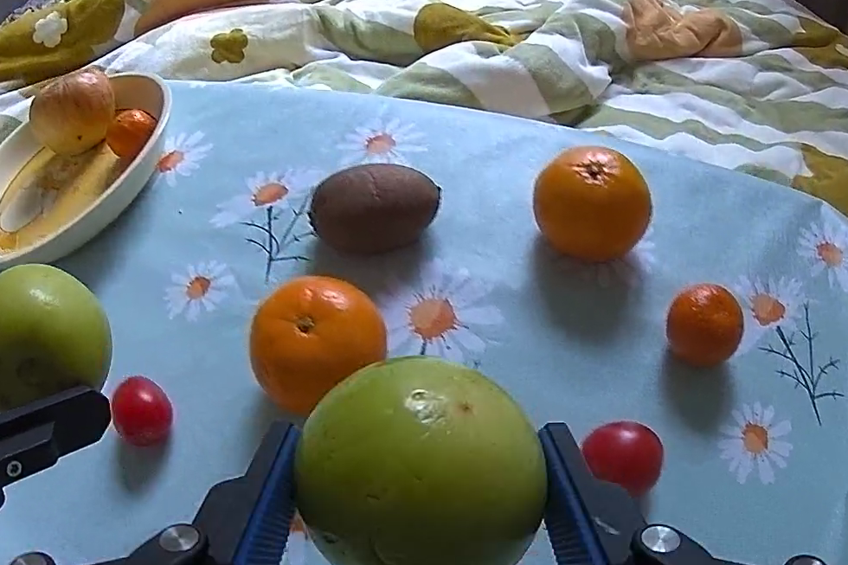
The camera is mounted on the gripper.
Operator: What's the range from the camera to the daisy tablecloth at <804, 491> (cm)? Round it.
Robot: 18
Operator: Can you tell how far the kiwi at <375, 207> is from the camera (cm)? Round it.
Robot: 25
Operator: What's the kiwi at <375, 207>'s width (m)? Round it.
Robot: 0.05
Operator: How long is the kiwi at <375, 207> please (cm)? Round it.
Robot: 7
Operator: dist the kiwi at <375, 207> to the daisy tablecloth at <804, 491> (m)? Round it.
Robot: 0.24
